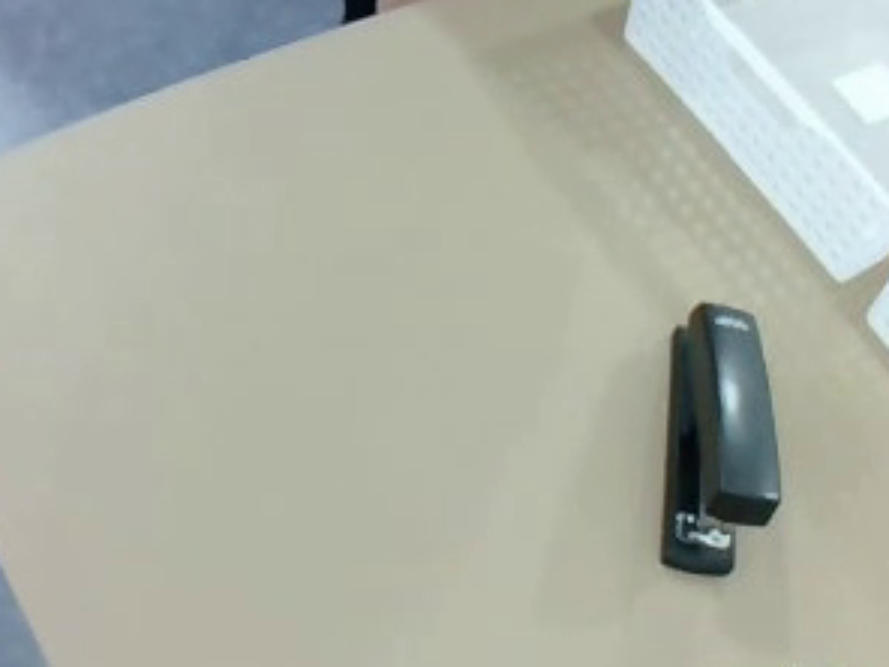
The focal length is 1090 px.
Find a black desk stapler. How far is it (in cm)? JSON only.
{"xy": [725, 449], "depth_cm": 42.2}
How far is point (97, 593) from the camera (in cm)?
41.9
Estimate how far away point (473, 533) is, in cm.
45.3
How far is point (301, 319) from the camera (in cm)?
48.7
